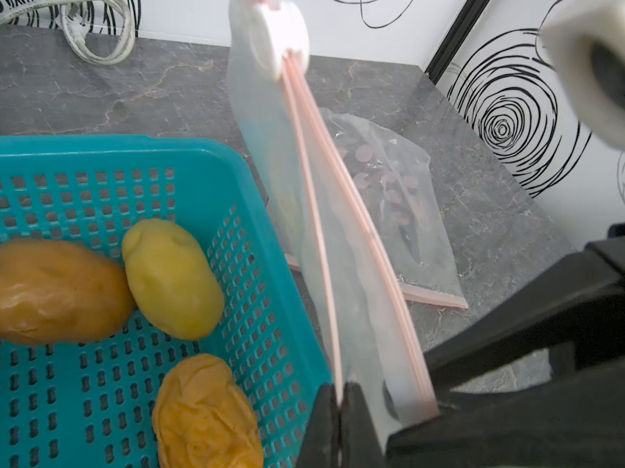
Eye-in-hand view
- A hand reaching in from which edge of the photo is less likely to knock the yellow-orange potato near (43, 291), left or right?
1: right
2: left
- 1
- To keep clear of the yellow-orange potato, should the operator jog the gripper to the right or left, as seen in the camera image?
1: right
2: left
- 1
- Between the teal basket near (43, 436) and the image centre, which has the larger pixel x-coordinate, the object or the centre?
1: the object
2: the centre
- 2
- To find the teal basket near (43, 436) in a copy of this photo flipped top-to-bottom, should you look on the right or left?
1: right
2: left
- 2
